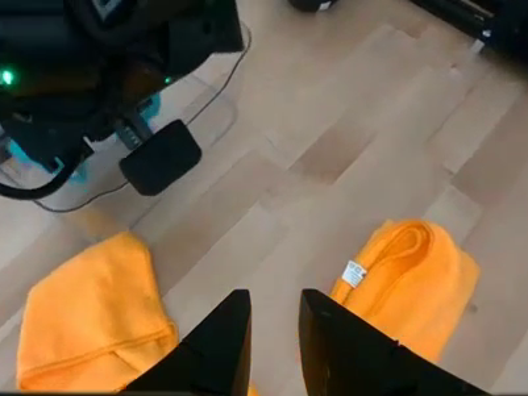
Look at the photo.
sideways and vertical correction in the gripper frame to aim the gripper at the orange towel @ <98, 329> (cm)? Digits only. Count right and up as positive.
[-13, -14]
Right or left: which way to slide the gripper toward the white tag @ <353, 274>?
right
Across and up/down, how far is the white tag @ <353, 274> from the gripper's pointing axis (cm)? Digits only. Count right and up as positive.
[10, -11]
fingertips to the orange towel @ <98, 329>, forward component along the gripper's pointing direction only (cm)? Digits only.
23
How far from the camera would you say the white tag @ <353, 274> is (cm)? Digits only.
39
